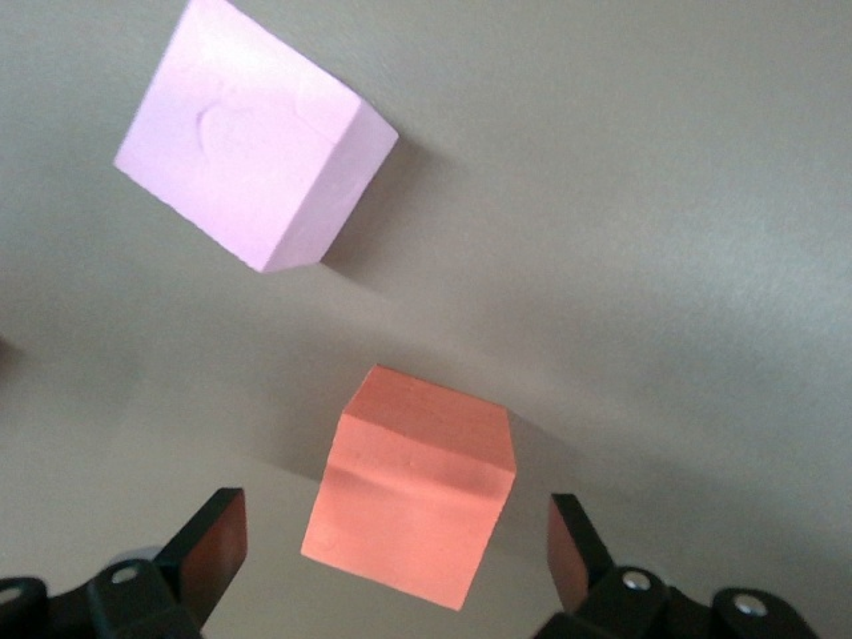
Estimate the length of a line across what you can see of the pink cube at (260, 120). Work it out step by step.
Real size: about 6.2 cm
Edges: (190, 220), (305, 58)
Apparent size = sqrt((305 - 190)^2 + (220 - 58)^2) = 199 px
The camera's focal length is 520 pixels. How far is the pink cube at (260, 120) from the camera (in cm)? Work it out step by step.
Distance from the camera = focal length * real size / apparent size = 520 * 6.2 / 199 = 16.2 cm
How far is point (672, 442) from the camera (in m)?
0.225
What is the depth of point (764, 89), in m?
0.193
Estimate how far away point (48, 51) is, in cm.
21.7
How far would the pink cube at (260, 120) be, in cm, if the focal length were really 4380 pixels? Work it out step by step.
Distance from the camera = focal length * real size / apparent size = 4380 * 6.2 / 199 = 136.5 cm
